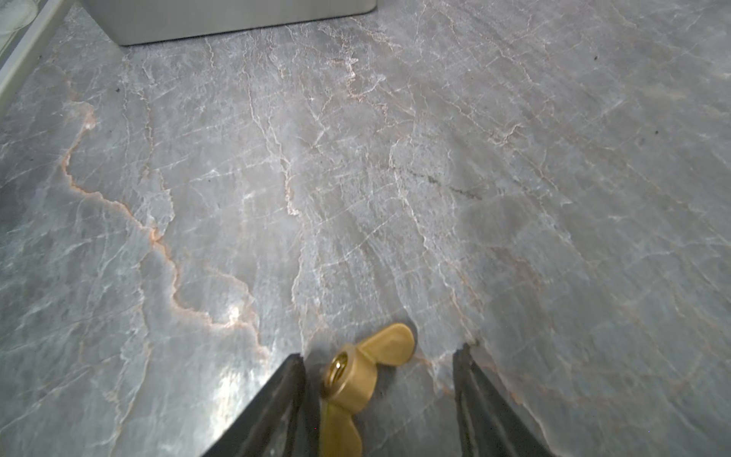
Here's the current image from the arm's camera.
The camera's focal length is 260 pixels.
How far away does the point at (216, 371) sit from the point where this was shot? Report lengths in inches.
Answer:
About 3.9 inches
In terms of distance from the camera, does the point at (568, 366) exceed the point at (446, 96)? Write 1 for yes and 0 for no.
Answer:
0
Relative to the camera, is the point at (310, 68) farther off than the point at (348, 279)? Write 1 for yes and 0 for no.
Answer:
1
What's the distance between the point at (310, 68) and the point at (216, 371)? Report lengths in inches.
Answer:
About 6.4 inches
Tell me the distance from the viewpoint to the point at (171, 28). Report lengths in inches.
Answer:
About 7.0 inches
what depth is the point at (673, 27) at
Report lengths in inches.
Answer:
About 6.8 inches
